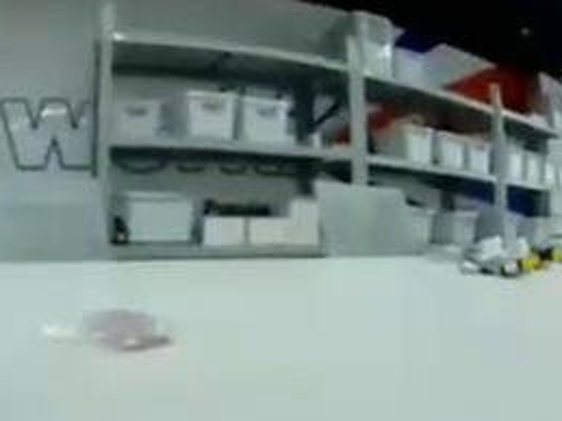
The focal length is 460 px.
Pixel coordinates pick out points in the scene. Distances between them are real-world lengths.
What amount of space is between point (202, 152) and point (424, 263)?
185.6cm

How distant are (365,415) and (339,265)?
95.3 centimetres

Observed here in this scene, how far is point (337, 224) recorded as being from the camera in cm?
151.1

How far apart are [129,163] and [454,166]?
8.201 ft

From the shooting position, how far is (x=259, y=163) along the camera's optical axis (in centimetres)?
324.3

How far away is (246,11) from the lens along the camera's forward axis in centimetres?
328.1

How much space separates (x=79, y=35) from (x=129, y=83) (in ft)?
1.653

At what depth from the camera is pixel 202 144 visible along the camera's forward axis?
2.363 m

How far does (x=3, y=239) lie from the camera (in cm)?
128.4

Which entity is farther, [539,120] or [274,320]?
[539,120]

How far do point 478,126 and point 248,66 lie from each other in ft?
8.405

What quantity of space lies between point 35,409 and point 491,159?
4.221m

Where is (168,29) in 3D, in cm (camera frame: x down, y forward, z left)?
(-128.7, 299.7, 72.5)

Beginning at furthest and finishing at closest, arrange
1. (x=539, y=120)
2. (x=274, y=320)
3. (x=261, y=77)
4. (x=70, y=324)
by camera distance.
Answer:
1. (x=539, y=120)
2. (x=261, y=77)
3. (x=274, y=320)
4. (x=70, y=324)

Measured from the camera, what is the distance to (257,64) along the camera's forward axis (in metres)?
2.764

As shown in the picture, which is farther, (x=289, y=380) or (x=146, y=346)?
(x=146, y=346)

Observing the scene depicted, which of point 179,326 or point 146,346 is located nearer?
point 146,346

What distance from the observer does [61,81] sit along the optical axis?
263.7 centimetres

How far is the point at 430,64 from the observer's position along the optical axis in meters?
4.433

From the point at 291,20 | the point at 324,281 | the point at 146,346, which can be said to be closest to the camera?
the point at 146,346

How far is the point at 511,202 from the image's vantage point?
4295 mm

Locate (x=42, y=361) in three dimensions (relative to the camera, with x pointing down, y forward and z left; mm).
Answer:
(126, 332, 196)

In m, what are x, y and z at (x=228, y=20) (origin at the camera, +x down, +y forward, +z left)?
(-1.410, 3.210, 0.319)
